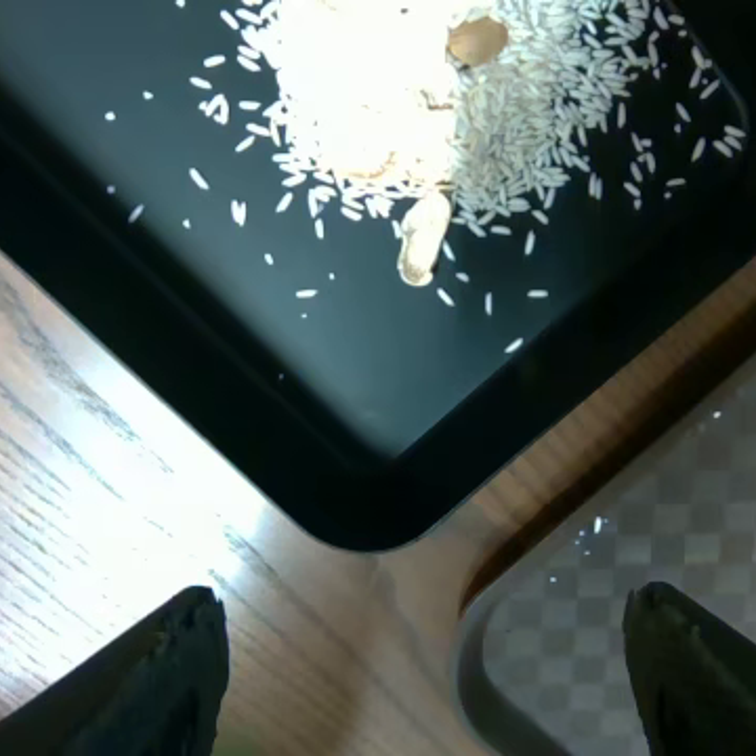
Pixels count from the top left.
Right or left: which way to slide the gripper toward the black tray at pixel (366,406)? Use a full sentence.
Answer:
The side of the gripper that the black tray at pixel (366,406) is on is the left.
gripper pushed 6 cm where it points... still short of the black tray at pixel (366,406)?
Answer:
Yes.
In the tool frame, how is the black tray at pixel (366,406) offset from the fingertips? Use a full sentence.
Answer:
Go 1.7 cm to the left, 3.4 cm down and 12.6 cm forward.
